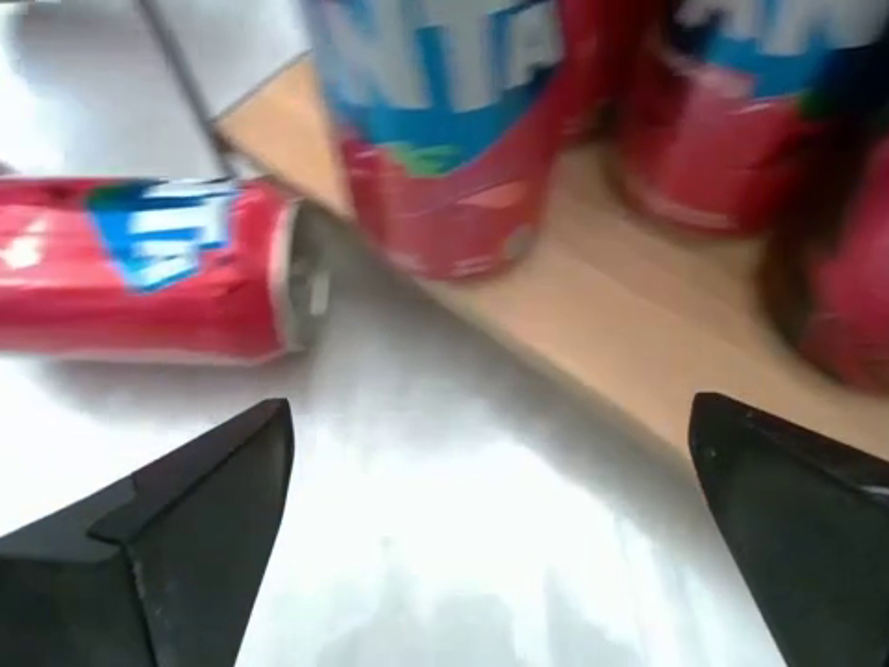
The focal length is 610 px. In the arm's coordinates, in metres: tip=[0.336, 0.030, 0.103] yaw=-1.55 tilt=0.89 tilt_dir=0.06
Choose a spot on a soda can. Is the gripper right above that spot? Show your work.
Soda can: at (758, 71)
Where the gripper would land: (479, 556)
Error right in the picture ~ 0.068 m
Error up in the picture ~ 0.086 m
Picture right, in the arm's axes = (cos(yaw), sin(yaw)) = (cos(-1.55), sin(-1.55)) = (0.021, -1.000)
Picture up, in the arm's axes = (-sin(yaw), cos(yaw)) = (1.000, 0.021)
Move = error right * picture right + error up * picture up = 0.068 * (0.021, -1.000) + 0.086 * (1.000, 0.021) = (0.087, -0.066) m
Goal = tip + move = (0.336, 0.030) + (0.087, -0.066) = (0.423, -0.036) m
Length of the move = sqrt(0.087**2 + (-0.066)**2) = 0.109 m
Lined up (within 0.02 m)? 0.109 >= 0.02, so no
